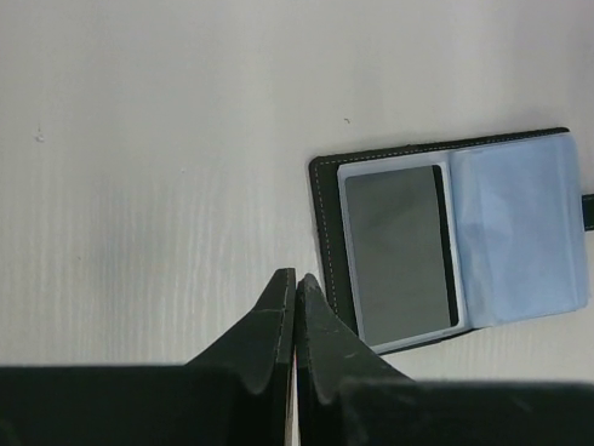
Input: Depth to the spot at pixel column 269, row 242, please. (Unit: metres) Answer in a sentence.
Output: In this image, the depth of the spot at pixel column 269, row 242 is roughly 0.227 m.
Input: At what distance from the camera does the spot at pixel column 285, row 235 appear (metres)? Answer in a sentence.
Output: The spot at pixel column 285, row 235 is at a depth of 0.229 m.
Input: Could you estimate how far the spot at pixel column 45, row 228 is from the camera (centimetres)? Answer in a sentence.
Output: The spot at pixel column 45, row 228 lies at roughly 20.0 cm from the camera.
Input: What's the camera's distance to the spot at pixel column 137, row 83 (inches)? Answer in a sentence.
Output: The spot at pixel column 137, row 83 has a depth from the camera of 8.2 in.
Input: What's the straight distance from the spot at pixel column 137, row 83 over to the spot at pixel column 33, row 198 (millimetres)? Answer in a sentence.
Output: The distance separating the spot at pixel column 137, row 83 and the spot at pixel column 33, row 198 is roughly 67 mm.
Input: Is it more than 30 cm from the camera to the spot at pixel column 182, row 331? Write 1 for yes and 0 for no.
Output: 0
